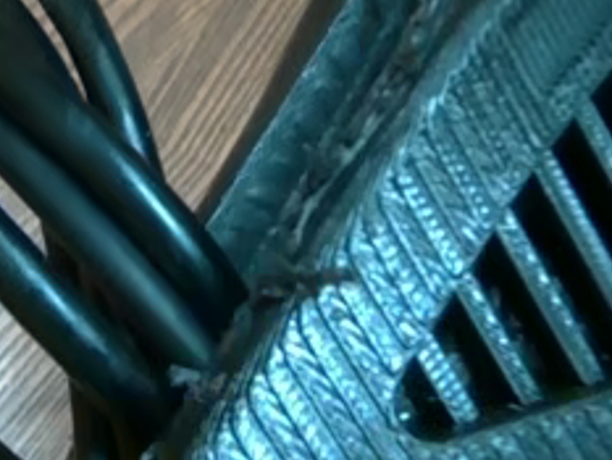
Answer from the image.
Prompt: Could you estimate how far the spot at pixel <382, 332> is from the camera?
[a] 11.3 centimetres
[b] 44.4 centimetres
[c] 5.7 centimetres
[d] 22.4 centimetres
Response: c

Prompt: What's the depth of the spot at pixel <77, 235> in this frame?
[a] 13.6 centimetres
[b] 6.2 centimetres
[c] 29.7 centimetres
[d] 65.0 centimetres
Response: b

Prompt: From this vantage point, how far off is the spot at pixel <566, 232>?
[a] 6.4 centimetres
[b] 12.5 centimetres
Response: a

